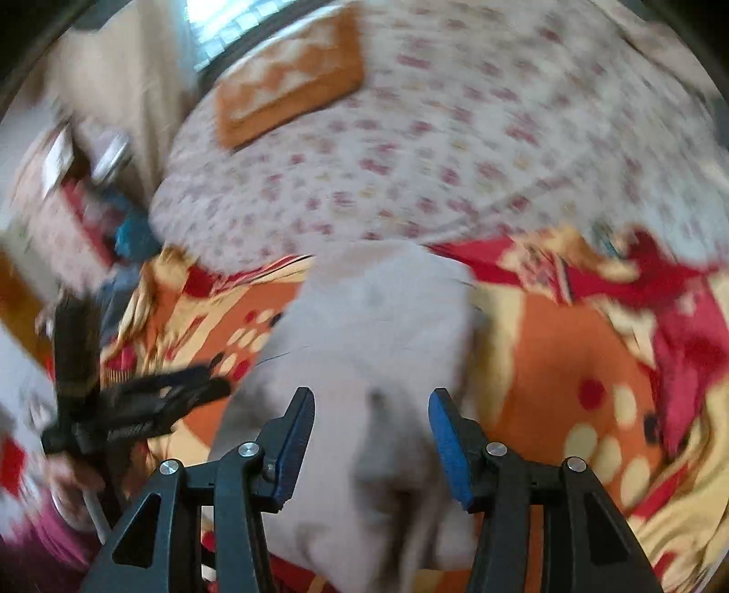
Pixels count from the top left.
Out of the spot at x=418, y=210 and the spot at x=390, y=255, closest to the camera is the spot at x=390, y=255.
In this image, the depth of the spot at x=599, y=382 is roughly 18.3 cm.
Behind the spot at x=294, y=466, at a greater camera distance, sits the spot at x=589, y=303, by 16.4 cm.
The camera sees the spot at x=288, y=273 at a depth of 56.4 cm.
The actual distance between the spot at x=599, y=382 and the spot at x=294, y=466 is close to 25.3 cm.
